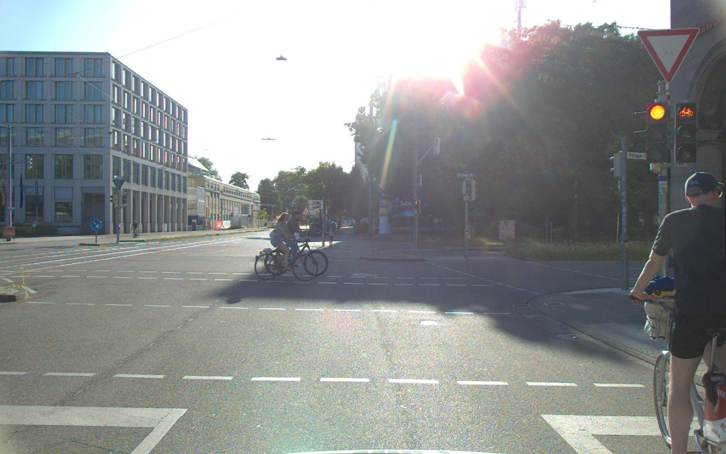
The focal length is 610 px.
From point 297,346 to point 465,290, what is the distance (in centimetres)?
776

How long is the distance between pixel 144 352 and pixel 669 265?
586 cm

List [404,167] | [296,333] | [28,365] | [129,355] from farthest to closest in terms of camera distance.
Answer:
[404,167], [296,333], [129,355], [28,365]

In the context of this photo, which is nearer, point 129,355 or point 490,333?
point 129,355

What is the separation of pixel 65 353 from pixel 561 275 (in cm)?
1505

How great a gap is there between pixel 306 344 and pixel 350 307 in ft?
11.6

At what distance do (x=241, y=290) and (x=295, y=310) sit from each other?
3.33m

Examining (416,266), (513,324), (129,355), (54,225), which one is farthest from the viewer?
(54,225)

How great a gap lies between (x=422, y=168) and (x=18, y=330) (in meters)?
37.7

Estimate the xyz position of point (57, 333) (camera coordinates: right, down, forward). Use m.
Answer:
(-4.27, 1.43, 8.36)

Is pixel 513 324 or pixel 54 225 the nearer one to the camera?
pixel 513 324

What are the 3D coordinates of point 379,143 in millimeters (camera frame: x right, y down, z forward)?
(787, -5988, 48010)

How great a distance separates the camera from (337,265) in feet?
72.4

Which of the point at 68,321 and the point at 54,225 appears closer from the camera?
the point at 68,321

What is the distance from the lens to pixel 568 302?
12.5m

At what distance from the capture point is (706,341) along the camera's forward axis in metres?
3.61

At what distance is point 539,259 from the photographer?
2421cm

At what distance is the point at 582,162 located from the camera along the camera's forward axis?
43.9m

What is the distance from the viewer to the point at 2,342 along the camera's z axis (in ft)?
25.3

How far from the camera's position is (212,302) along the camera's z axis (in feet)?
39.1

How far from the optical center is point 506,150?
4164 centimetres

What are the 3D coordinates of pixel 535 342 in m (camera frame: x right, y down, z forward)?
(2.31, 1.59, 8.49)

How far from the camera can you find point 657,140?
8.50m
